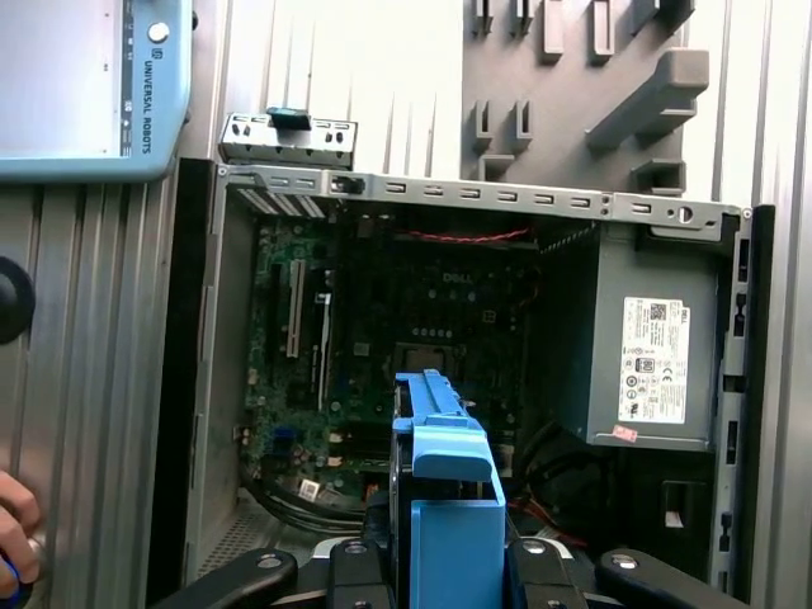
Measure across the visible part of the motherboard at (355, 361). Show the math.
True span ~ 24.8 cm
Edge pixels: (248, 353), (524, 375)
Apparent span = sqrt((524 - 248)**2 + (375 - 353)**2) = 277 px
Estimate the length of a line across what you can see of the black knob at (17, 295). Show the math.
True span ~ 6.5 cm
Edge pixels: (17, 265), (17, 336)
Apparent span = 336 - 265 = 71 px
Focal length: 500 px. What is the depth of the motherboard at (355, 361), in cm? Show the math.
Depth = focal length * true span / apparent span = 500 * 24.8 / 277 = 44.8 cm
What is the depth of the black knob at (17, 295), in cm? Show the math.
Depth = focal length * true span / apparent span = 500 * 6.5 / 71 = 45.8 cm
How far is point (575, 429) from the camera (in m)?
0.331
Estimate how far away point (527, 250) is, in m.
0.442
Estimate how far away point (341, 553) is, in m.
0.105
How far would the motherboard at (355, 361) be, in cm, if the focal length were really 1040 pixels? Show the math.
Depth = focal length * true span / apparent span = 1040 * 24.8 / 277 = 93.1 cm
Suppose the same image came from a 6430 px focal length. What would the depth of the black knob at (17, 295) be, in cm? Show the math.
Depth = focal length * true span / apparent span = 6430 * 6.5 / 71 = 588.7 cm
